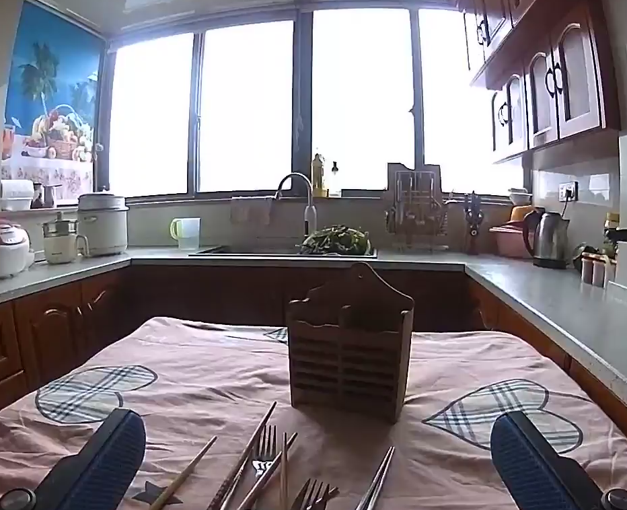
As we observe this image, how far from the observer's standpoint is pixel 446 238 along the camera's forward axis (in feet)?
6.342

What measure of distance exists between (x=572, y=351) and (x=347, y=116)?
1.993 metres

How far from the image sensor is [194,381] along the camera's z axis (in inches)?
23.29

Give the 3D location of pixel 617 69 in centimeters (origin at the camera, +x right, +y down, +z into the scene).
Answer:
(83.4, -53.9, 83.7)

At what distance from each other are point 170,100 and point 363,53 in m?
1.242

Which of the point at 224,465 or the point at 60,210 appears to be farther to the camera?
the point at 60,210

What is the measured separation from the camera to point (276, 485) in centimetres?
34.7

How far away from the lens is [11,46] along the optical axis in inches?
55.76

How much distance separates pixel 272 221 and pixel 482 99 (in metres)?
1.365

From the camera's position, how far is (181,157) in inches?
97.33

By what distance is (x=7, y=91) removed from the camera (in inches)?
62.24

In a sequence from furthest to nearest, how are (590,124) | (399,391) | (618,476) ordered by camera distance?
(590,124) → (399,391) → (618,476)

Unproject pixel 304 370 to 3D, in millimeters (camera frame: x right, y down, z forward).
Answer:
(-12, 147, 515)

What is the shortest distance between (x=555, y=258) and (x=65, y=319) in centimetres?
190.3

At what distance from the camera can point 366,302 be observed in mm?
537

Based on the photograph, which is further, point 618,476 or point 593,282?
point 593,282

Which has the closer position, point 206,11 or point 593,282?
point 593,282

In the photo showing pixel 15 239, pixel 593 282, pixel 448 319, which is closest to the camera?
pixel 593 282

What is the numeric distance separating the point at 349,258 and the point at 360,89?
1201mm

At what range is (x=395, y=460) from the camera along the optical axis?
1.278ft

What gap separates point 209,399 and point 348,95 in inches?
84.24

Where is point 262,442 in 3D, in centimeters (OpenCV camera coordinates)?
(-5.8, 20.8, 42.7)

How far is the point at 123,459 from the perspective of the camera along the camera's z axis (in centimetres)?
8.7
